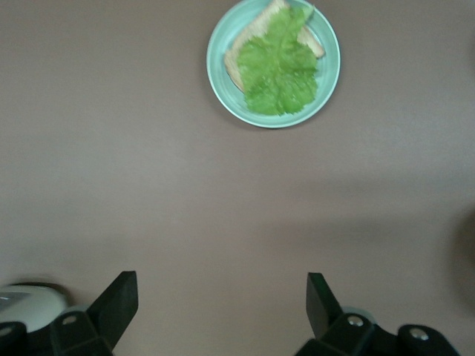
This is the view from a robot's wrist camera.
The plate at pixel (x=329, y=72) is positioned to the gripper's right.
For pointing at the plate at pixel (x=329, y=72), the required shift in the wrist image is up.
